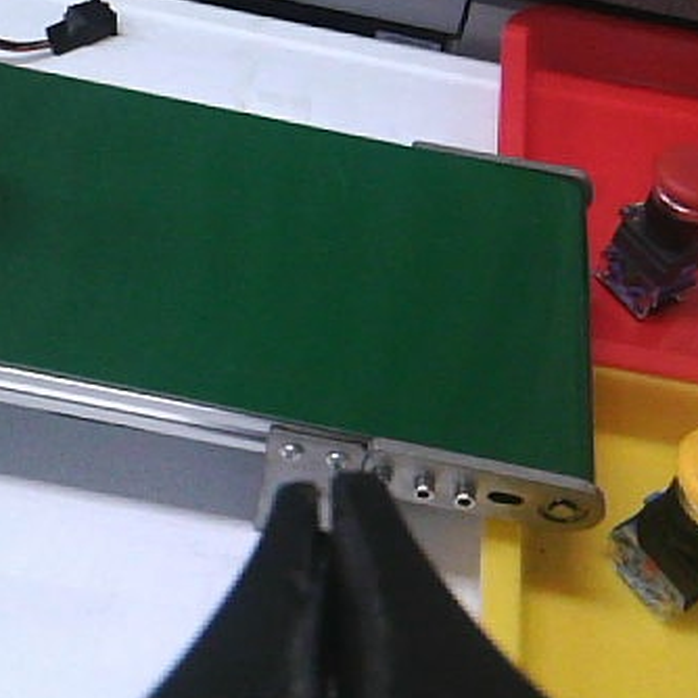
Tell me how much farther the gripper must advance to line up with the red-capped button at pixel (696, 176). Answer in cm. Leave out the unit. 32.5
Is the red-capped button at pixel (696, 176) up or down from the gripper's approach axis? down
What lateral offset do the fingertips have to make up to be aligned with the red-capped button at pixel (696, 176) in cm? right: 15.2
